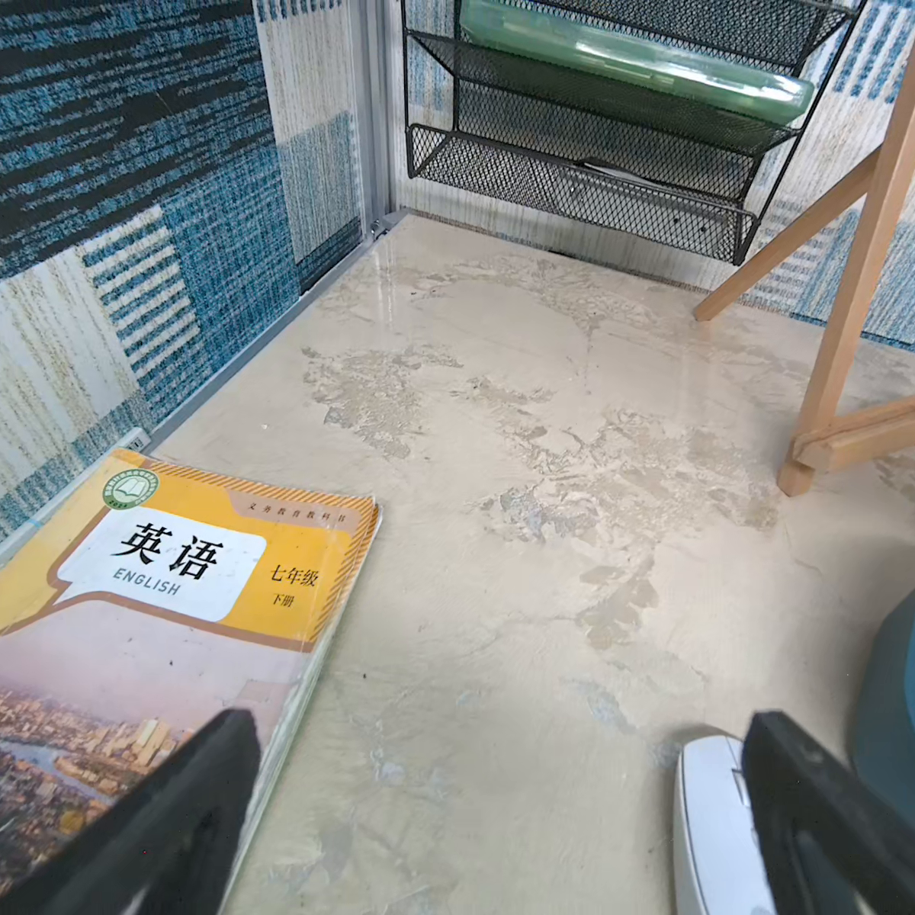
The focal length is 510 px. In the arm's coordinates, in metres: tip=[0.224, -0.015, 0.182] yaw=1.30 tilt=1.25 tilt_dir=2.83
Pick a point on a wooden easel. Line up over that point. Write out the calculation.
Wooden easel: pixel (833, 443)
Spot straight below the gripper: (452, 872)
Offset right in the image: about 0.227 m
Offset up in the image: about 0.202 m
Image right, in the arm's axes = (cos(yaw), sin(yaw)) = (cos(1.30), sin(1.30)) = (0.267, 0.964)
Image up, in the arm's axes = (-sin(yaw), cos(yaw)) = (-0.964, 0.267)
Move = offset right * image right + offset up * image up = 0.227 * (0.267, 0.964) + 0.202 * (-0.964, 0.267) = (-0.134, 0.273) m
New position = tip + move = (0.224, -0.015) + (-0.134, 0.273) = (0.090, 0.258) m
Length of the move = sqrt((-0.134)^2 + 0.273^2) = 0.304 m
Lined up already (within 0.02 m)? 0.304 >= 0.02, so no
